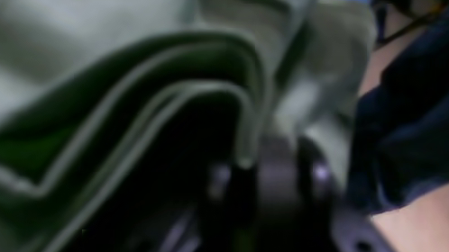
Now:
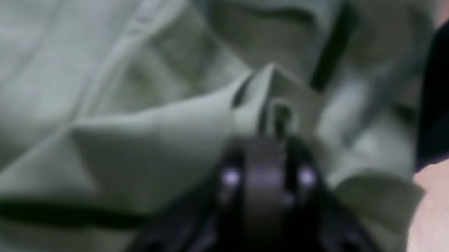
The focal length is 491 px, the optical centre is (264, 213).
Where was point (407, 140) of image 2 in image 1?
[344, 139]
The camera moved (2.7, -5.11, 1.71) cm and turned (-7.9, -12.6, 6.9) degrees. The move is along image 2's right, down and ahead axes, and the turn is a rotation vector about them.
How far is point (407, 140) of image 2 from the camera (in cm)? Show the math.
In image 1: (344, 139)
Lens distortion: small
With the camera's turn undone = (344, 139) rotated by (7.9, 12.6, -6.9) degrees = (451, 44)
Disparity in y = 44 - 140 = -96 px
Pixels from centre = 44 - 213 = -169 px
Depth = (focal length * move down - pixels from centre * move ahead) / disparity = (491 * (-5.11) - (-169) * 1.71) / (-96) = (-2509.01 - (-288.99)) / (-96) = -2220.02 / (-96) = 23.1 cm
